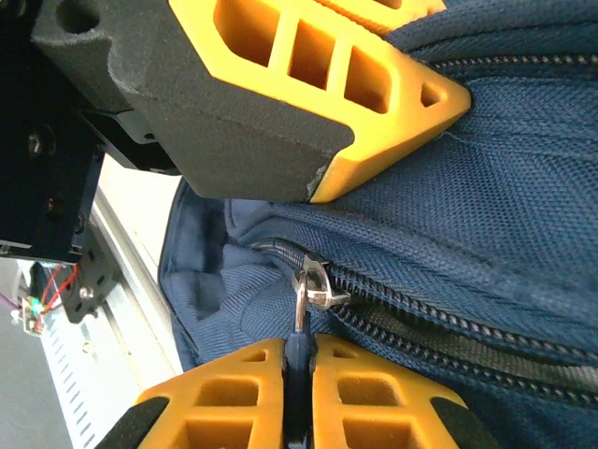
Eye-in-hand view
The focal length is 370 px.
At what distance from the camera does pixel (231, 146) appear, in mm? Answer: Maybe 62 millimeters.
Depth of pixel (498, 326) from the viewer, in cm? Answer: Close to 6.5 centimeters.
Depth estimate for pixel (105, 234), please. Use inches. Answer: Maybe 14.7 inches.
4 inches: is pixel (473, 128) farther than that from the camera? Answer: No.
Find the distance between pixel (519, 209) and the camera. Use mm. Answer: It's about 65 millimeters away.
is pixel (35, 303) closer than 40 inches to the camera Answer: Yes.
